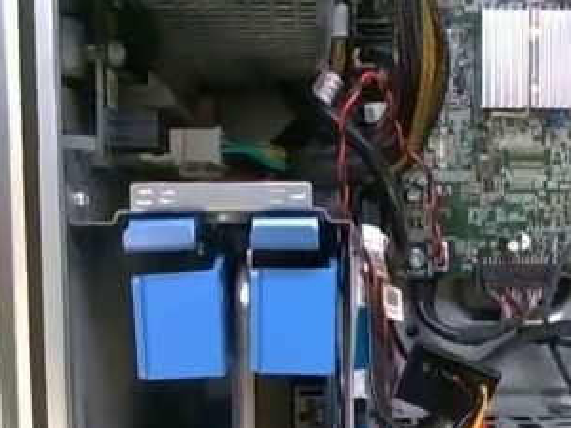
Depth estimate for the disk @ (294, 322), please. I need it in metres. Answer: Estimated at 0.185m.
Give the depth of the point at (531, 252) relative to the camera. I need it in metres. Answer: I'd estimate 0.319m.
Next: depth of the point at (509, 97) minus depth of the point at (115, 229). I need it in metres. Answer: The gap is 0.122m.
